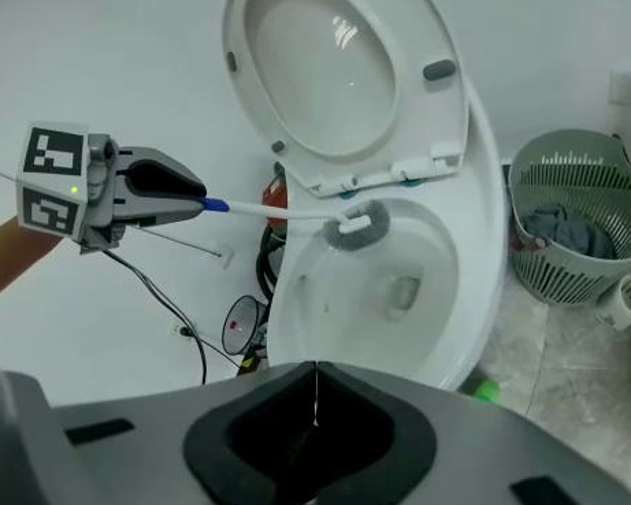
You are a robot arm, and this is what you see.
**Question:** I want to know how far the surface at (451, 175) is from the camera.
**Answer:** About 28.1 cm

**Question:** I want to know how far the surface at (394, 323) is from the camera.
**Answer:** About 42.4 cm

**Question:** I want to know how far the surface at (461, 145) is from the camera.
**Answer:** About 22.5 cm

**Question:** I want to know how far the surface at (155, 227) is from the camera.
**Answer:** About 65.2 cm

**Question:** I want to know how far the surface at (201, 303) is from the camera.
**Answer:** About 77.2 cm

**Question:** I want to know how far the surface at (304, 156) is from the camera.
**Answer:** About 40.2 cm

